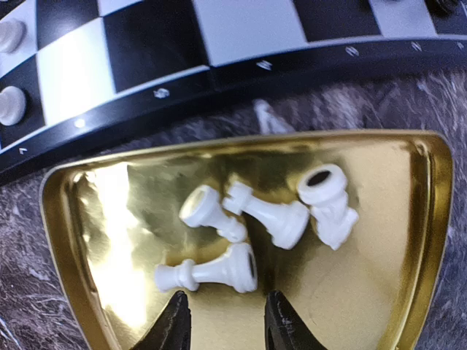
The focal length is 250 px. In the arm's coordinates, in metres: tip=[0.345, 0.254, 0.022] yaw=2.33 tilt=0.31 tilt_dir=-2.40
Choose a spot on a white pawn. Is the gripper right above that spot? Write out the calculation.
White pawn: pixel (234, 269)
Going straight down, the gripper lands at: (227, 293)
Gap right in the image ~ 0.002 m
Gap up in the image ~ 0.020 m
Image right, in the arm's axes = (cos(yaw), sin(yaw)) = (cos(2.33), sin(2.33)) = (-0.688, 0.725)
Image up, in the arm's axes = (-sin(yaw), cos(yaw)) = (-0.725, -0.688)
Move = gap right * image right + gap up * image up = 0.002 * (-0.688, 0.725) + 0.020 * (-0.725, -0.688) = (-0.016, -0.012) m
Target = tip + move = (0.345, 0.254) + (-0.016, -0.012) = (0.329, 0.242) m
Length of the move = sqrt((-0.016)**2 + (-0.012)**2) = 0.02000 m
Lined up (within 0.02 m)? 0.02000 >= 0.02, so no
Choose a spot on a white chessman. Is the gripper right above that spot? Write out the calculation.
White chessman: pixel (322, 187)
Going straight down, the gripper lands at: (227, 293)
Gap right in the image ~ 0.032 m
Gap up in the image ~ 0.050 m
Image right, in the arm's axes = (cos(yaw), sin(yaw)) = (cos(2.33), sin(2.33)) = (-0.688, 0.725)
Image up, in the arm's axes = (-sin(yaw), cos(yaw)) = (-0.725, -0.688)
Move = gap right * image right + gap up * image up = 0.032 * (-0.688, 0.725) + 0.050 * (-0.725, -0.688) = (-0.058, -0.011) m
Target = tip + move = (0.345, 0.254) + (-0.058, -0.011) = (0.287, 0.243) m
Length of the move = sqrt((-0.058)**2 + (-0.011)**2) = 0.059 m
Lined up (within 0.02 m)? 0.059 >= 0.02, so no
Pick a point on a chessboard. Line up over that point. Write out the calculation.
Chessboard: pixel (106, 71)
Going straight down, the gripper lands at: (227, 293)
Gap right in the image ~ -0.041 m
Gap up in the image ~ 0.089 m
Image right, in the arm's axes = (cos(yaw), sin(yaw)) = (cos(2.33), sin(2.33)) = (-0.688, 0.725)
Image up, in the arm's axes = (-sin(yaw), cos(yaw)) = (-0.725, -0.688)
Move = gap right * image right + gap up * image up = -0.041 * (-0.688, 0.725) + 0.089 * (-0.725, -0.688) = (-0.036, -0.091) m
Target = tip + move = (0.345, 0.254) + (-0.036, -0.091) = (0.309, 0.163) m
Length of the move = sqrt((-0.036)**2 + (-0.091)**2) = 0.098 m
Lined up already (within 0.02 m)? 0.098 >= 0.02, so no
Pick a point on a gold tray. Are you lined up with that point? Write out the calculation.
Gold tray: pixel (360, 295)
Going straight down, the gripper lands at: (227, 293)
Gap right in the image ~ 0.064 m
Gap up in the image ~ -0.007 m
Image right, in the arm's axes = (cos(yaw), sin(yaw)) = (cos(2.33), sin(2.33)) = (-0.688, 0.725)
Image up, in the arm's axes = (-sin(yaw), cos(yaw)) = (-0.725, -0.688)
Move = gap right * image right + gap up * image up = 0.064 * (-0.688, 0.725) + (-0.007) * (-0.725, -0.688) = (-0.039, 0.051) m
Target = tip + move = (0.345, 0.254) + (-0.039, 0.051) = (0.306, 0.305) m
Length of the move = sqrt((-0.039)**2 + 0.051**2) = 0.064 m
Lined up (within 0.02 m)? 0.064 >= 0.02, so no
